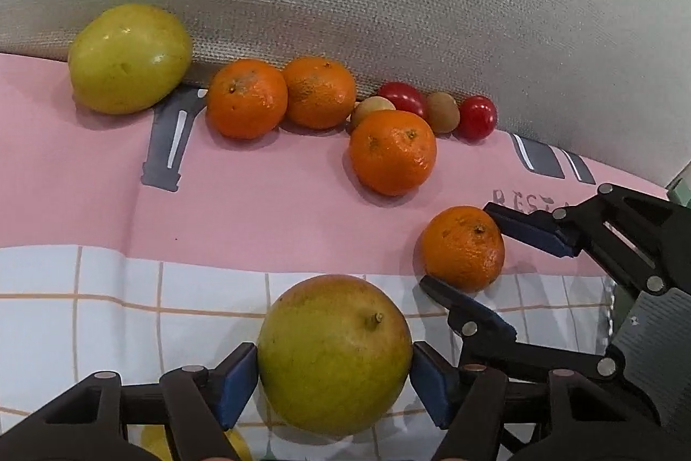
### Width of the orange at (x=460, y=244) greater than 2 cm?
Yes

### Please report the distance between the lens and the orange at (x=460, y=244). I need it in centimetres.
18.0

### How far into the scene is the yellow-green fruit at (x=126, y=61), counting from the camera? I need it in centimetres.
15.1

